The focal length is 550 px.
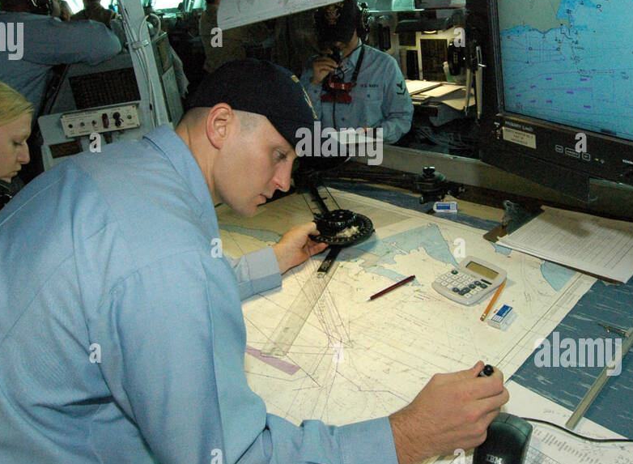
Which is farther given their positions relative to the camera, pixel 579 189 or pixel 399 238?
pixel 399 238

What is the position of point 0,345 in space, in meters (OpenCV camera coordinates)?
(-0.51, 0.18, 0.94)

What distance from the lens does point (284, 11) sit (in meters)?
1.24

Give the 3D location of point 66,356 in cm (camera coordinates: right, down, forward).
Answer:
(-40, 20, 93)

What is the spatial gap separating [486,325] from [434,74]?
3.04 m

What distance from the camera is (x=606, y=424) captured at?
3.42ft

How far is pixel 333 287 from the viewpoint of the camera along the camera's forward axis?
1.56 metres

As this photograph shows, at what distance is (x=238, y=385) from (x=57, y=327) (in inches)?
11.9

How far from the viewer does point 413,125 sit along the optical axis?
11.2ft

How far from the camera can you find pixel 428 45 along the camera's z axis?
392cm

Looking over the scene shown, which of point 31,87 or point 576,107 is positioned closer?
point 576,107

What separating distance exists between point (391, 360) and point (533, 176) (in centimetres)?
67

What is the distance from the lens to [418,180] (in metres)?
1.99

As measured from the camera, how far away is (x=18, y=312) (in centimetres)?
92

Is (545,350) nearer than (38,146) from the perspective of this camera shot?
Yes

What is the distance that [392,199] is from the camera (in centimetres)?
205

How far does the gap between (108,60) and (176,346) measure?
2.58 meters

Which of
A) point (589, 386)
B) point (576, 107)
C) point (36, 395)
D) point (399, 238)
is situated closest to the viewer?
point (36, 395)

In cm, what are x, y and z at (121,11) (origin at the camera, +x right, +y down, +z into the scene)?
(-98, -112, 274)

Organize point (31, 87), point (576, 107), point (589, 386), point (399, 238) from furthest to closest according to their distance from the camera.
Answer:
1. point (31, 87)
2. point (399, 238)
3. point (576, 107)
4. point (589, 386)

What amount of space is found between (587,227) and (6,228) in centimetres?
151

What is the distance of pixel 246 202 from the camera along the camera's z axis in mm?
1193

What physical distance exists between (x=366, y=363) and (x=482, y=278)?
0.43 meters
